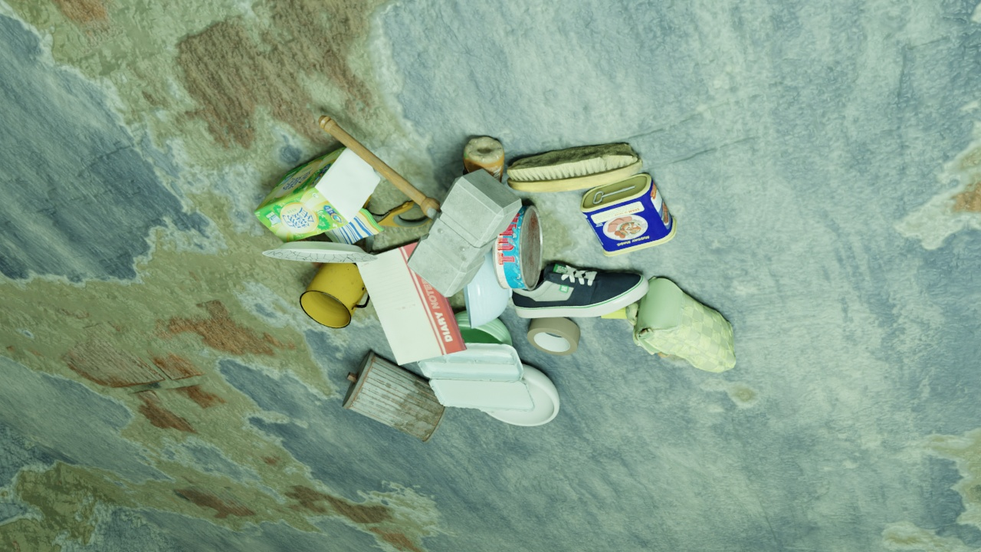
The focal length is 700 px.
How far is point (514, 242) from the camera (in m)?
1.06
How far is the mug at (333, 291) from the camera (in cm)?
130.3
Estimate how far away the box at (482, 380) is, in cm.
131.7
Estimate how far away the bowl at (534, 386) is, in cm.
140.7
